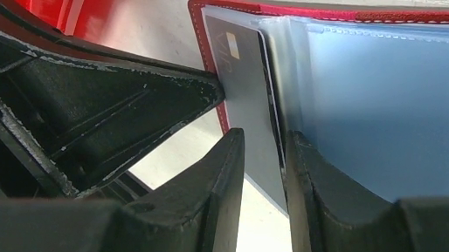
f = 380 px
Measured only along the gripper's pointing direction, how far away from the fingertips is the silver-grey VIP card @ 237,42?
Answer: 0.034 metres
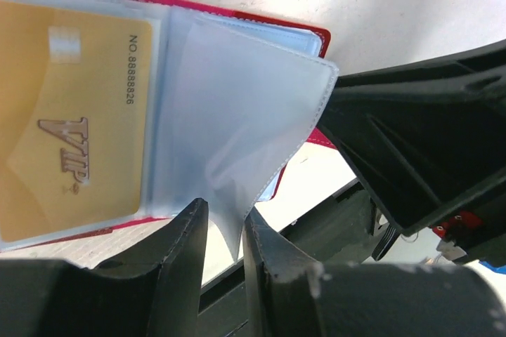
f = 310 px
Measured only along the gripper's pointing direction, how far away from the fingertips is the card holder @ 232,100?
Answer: 0.016 metres
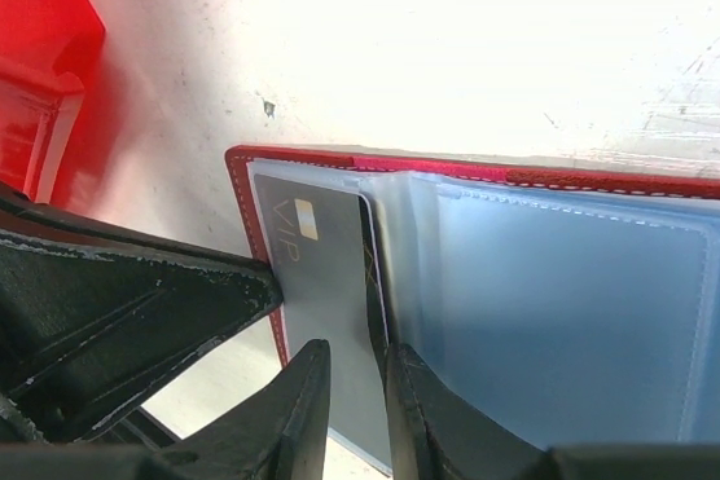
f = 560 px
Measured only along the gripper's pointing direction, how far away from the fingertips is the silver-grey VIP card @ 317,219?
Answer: 0.032 metres
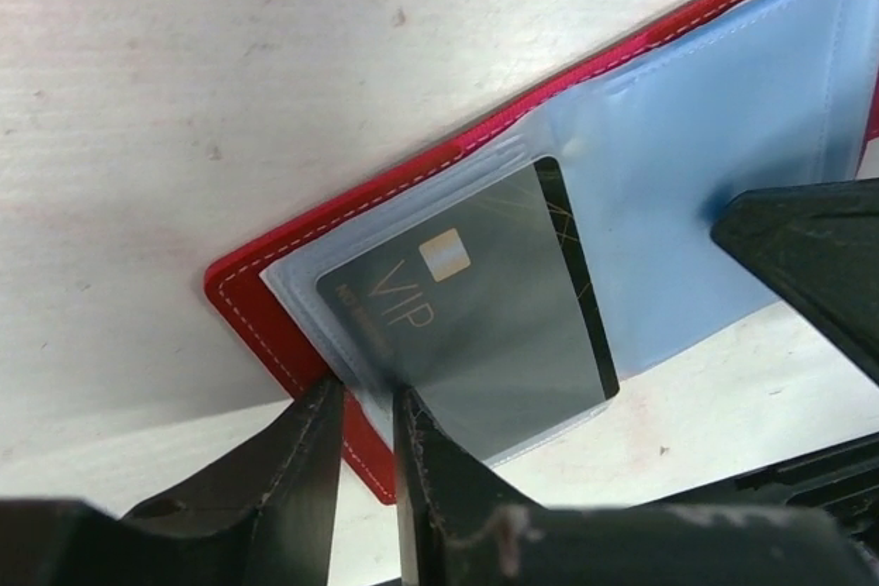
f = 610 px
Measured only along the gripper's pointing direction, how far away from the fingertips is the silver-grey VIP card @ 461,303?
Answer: 0.014 metres
